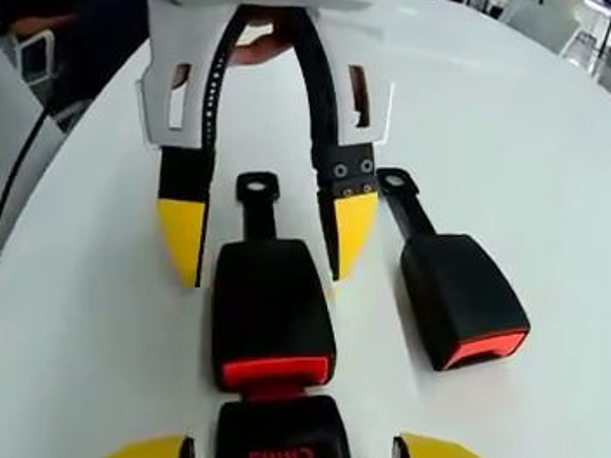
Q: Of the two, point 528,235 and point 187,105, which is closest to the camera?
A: Point 187,105
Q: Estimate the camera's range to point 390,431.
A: 143 mm
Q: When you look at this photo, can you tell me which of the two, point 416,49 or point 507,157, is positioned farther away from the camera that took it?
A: Point 416,49
